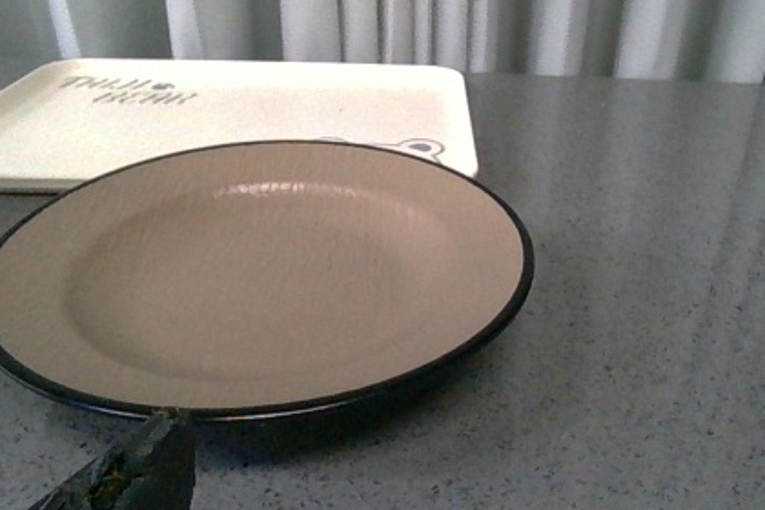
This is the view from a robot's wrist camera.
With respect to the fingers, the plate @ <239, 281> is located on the left.
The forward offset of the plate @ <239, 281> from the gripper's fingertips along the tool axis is twenty-one centimetres.
